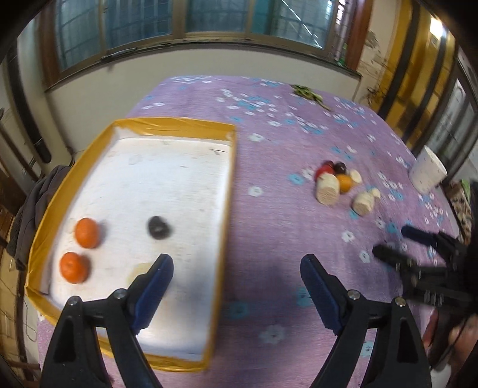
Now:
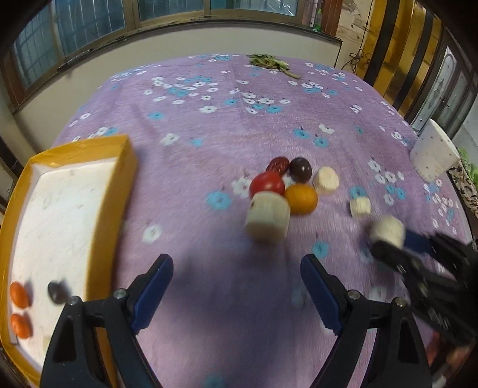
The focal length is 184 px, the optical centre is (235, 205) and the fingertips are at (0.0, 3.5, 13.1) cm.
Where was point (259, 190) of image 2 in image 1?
[322, 173]
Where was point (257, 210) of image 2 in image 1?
[326, 181]
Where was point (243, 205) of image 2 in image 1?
[311, 184]
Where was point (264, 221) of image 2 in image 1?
[330, 187]
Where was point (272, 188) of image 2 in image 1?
[329, 174]
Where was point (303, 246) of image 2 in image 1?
[345, 210]
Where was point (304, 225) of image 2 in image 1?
[344, 199]
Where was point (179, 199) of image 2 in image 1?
[271, 174]
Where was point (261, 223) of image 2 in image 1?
[329, 188]
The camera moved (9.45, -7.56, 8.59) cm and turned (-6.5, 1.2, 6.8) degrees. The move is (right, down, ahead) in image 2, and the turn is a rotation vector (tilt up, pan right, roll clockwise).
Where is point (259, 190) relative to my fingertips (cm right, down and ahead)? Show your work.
In image 1: (322, 173)
Lens distortion: too large to triangulate
Estimated depth ~ 15.7 cm
Right of the camera = (x - centre x) * depth / focal length = (259 - 235) * 15.7 / 184 = 2.0 cm
Down from the camera = (y - centre y) * depth / focal length = (190 - 205) * 15.7 / 184 = -1.3 cm
From the fingertips = (right, down, depth) - fingertips = (2.0, -1.3, 15.7) - (0.0, 3.5, 13.1) = (2.0, -4.8, 2.6) cm
Between the fingers? no
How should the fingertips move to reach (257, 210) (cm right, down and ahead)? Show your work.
In image 1: (326, 181)
Lens distortion: too large to triangulate
Estimated depth ~ 13.7 cm
Right of the camera = (x - centre x) * depth / focal length = (257 - 235) * 13.7 / 184 = 1.6 cm
Down from the camera = (y - centre y) * depth / focal length = (210 - 205) * 13.7 / 184 = 0.4 cm
From the fingertips = (right, down, depth) - fingertips = (1.6, 0.4, 13.7) - (0.0, 3.5, 13.1) = (1.6, -3.1, 0.6) cm
Between the fingers? no
